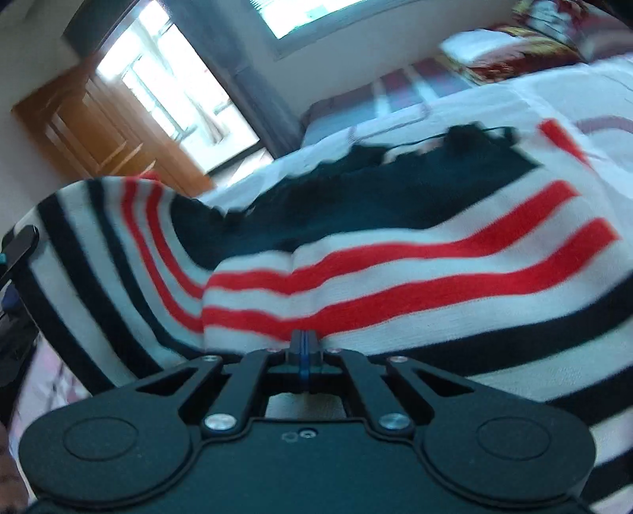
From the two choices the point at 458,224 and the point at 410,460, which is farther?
the point at 458,224

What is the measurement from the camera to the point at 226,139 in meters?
3.33

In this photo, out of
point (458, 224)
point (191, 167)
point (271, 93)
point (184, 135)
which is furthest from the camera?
point (184, 135)

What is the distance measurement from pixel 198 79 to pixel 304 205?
364.9 centimetres

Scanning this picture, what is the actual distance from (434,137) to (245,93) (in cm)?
162.4

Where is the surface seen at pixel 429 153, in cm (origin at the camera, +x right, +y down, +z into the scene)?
(10.1, -10.1, 22.6)

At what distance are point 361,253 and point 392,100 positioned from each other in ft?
4.04

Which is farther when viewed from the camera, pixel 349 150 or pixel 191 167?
pixel 191 167

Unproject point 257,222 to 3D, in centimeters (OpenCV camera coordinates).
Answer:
(-5.6, -4.8, 29.7)

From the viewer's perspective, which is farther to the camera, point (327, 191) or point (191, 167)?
point (191, 167)

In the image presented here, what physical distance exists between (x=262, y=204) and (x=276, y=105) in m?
1.56

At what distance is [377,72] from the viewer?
140.8cm

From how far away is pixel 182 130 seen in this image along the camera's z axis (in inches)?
127.66

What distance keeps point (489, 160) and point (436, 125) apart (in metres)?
0.10

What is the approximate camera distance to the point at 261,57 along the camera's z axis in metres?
1.41

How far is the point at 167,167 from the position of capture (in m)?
2.01

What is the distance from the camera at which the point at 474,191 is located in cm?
16.8

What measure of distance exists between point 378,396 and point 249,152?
347.4 centimetres

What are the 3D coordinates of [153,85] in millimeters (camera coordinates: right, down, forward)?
(-2049, -2373, 2828)

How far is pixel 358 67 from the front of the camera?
55.23 inches

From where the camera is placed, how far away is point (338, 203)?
0.24 m

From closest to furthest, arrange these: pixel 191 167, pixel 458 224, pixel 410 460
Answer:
pixel 410 460 → pixel 458 224 → pixel 191 167

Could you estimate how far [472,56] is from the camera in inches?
29.70
